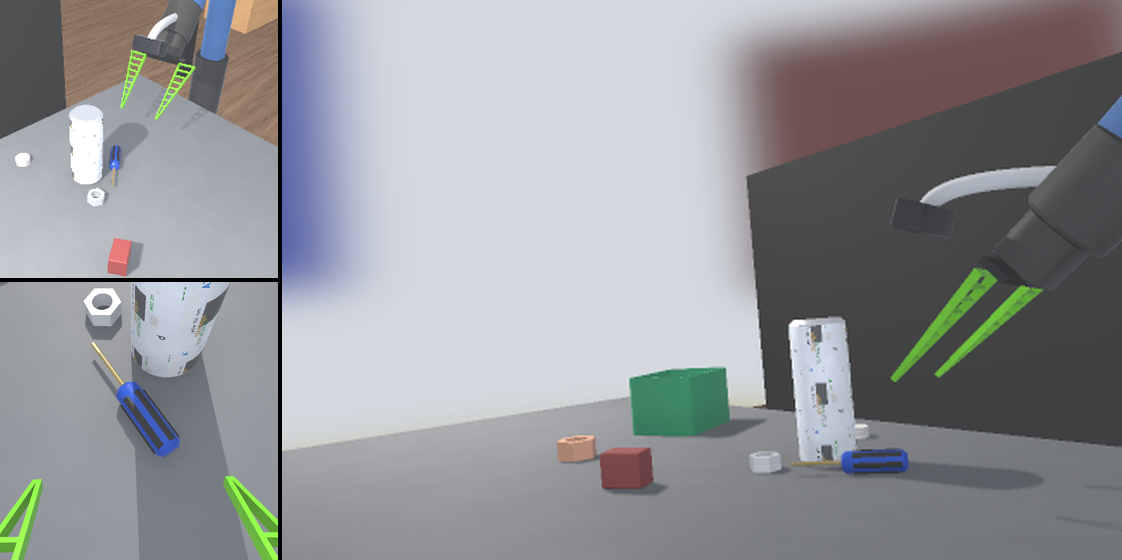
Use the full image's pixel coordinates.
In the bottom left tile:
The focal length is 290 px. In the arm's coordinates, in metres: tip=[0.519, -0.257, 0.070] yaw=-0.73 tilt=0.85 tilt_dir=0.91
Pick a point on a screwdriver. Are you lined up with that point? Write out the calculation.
Screwdriver: pixel (144, 414)
Spot straight below the gripper: (132, 499)
Offset right in the picture ≈ 0.010 m
Offset up in the picture ≈ 0.052 m
Picture right, in the arm's axes = (cos(yaw), sin(yaw)) = (cos(-0.73), sin(-0.73)) = (0.745, -0.667)
Picture up, in the arm's axes = (-sin(yaw), cos(yaw)) = (0.667, 0.745)
Move = offset right × picture right + offset up × picture up = 0.010 × (0.745, -0.667) + 0.052 × (0.667, 0.745) = (0.042, 0.032) m
Target = tip + move = (0.519, -0.257) + (0.042, 0.032) = (0.561, -0.225) m
Length of the move = √(0.042² + 0.032²) = 0.053 m
Lined up (within 0.02 m)? 0.053 ≥ 0.02, so no
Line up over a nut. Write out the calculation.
Nut: pixel (100, 300)
Spot straight below the gripper: (132, 499)
Offset right in the picture ≈ -0.020 m
Offset up in the picture ≈ 0.158 m
Picture right, in the arm's axes = (cos(yaw), sin(yaw)) = (cos(-0.73), sin(-0.73)) = (0.745, -0.667)
Picture up, in the arm's axes = (-sin(yaw), cos(yaw)) = (0.667, 0.745)
Move = offset right × picture right + offset up × picture up = -0.020 × (0.745, -0.667) + 0.158 × (0.667, 0.745) = (0.090, 0.131) m
Target = tip + move = (0.519, -0.257) + (0.090, 0.131) = (0.609, -0.126) m
Length of the move = √(0.090² + 0.131²) = 0.159 m
Lined up before moving (within 0.02 m)? 0.159 ≥ 0.02, so no
